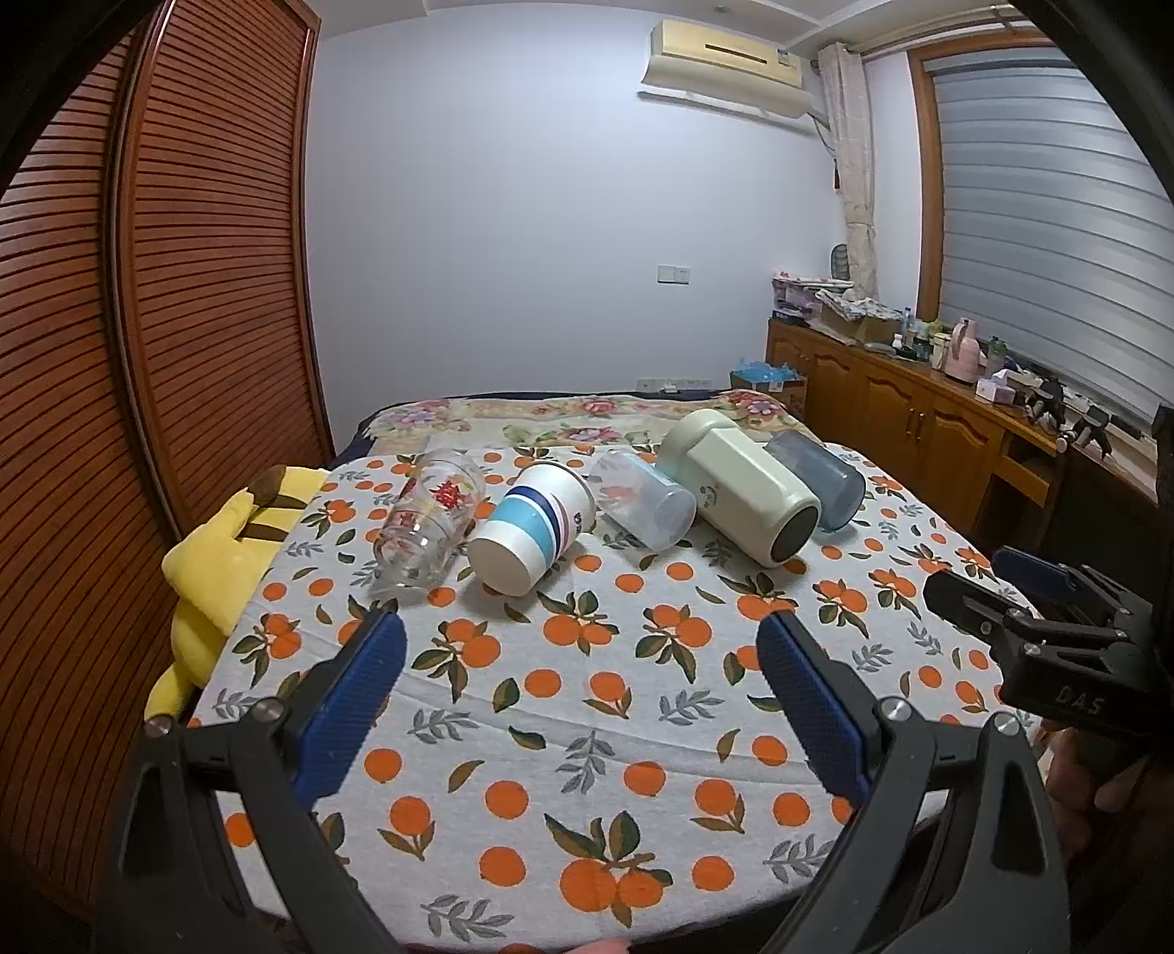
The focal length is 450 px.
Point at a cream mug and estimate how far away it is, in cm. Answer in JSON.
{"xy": [742, 487], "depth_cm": 32.6}
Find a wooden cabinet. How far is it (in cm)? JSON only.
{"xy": [908, 414], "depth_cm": 135.4}
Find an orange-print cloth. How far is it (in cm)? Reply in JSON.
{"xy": [587, 720], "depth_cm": 21.9}
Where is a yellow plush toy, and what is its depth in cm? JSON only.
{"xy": [219, 557], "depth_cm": 40.4}
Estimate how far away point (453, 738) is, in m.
0.203
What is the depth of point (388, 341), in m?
2.025
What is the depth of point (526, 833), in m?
0.159
